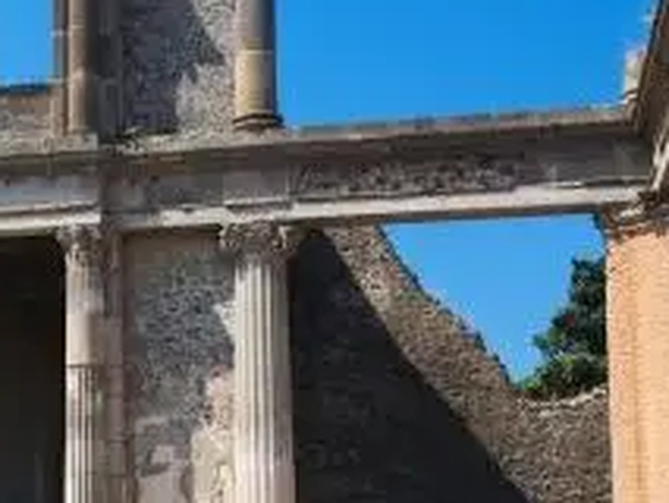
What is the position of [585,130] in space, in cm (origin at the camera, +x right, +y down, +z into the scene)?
(278, -134, 2221)

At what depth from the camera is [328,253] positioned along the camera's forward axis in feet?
95.5

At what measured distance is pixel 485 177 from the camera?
2261cm

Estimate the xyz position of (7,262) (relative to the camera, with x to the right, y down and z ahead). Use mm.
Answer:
(-4668, 154, 27654)

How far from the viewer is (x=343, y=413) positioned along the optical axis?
28514 millimetres

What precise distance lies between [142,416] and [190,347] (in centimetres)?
100

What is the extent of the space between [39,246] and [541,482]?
26.4 feet

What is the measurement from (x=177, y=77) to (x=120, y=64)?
0.77m

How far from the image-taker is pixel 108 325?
23053mm

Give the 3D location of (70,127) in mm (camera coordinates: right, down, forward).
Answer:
(-3326, -1567, 24483)

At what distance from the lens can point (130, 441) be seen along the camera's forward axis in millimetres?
23104

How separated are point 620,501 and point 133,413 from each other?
5.83m

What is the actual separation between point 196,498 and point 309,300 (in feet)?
21.1

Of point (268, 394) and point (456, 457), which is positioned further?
point (456, 457)

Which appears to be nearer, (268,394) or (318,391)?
(268,394)

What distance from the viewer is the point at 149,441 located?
75.8ft

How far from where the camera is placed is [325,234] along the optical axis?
29.2 meters

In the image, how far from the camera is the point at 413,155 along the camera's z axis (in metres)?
22.7

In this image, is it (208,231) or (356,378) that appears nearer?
(208,231)

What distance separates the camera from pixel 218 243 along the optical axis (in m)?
23.1

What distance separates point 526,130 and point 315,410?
7595mm
